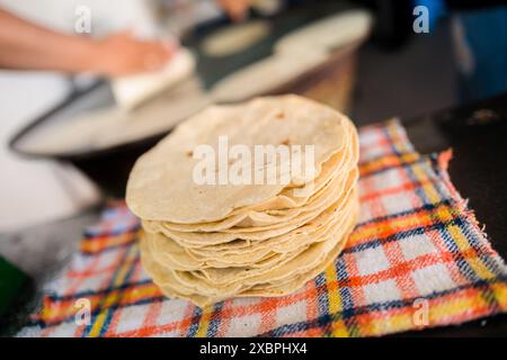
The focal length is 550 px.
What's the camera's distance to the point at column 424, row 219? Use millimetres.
Its depth is about 340 mm.
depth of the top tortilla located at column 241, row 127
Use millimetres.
It's roughly 377 mm from the lens.
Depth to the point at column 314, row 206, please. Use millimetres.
311 mm.
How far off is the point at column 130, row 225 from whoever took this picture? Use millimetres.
Looks like 444 mm.
